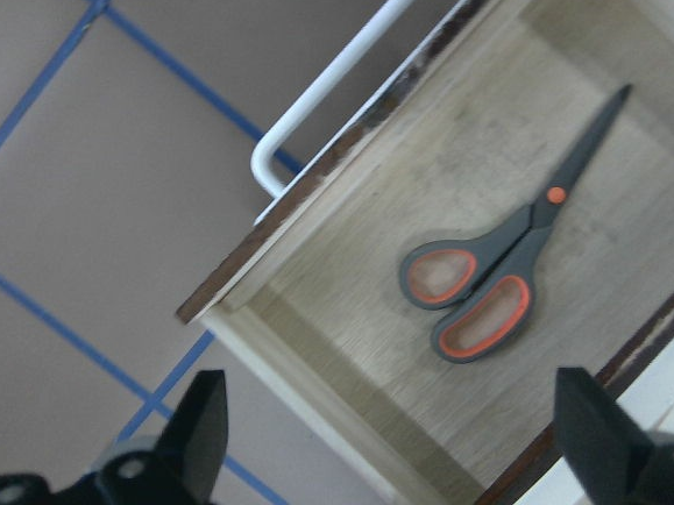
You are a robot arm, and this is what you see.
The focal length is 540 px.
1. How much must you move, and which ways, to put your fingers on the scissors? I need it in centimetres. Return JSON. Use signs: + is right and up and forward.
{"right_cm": 7.0, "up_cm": 1.3, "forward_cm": 16.5}
